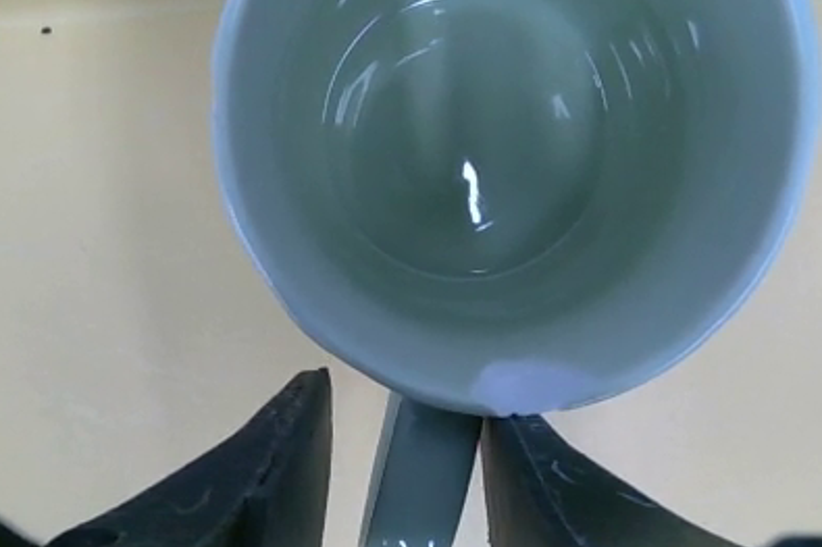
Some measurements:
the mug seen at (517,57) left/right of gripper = right
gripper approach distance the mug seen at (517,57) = 0.04 m
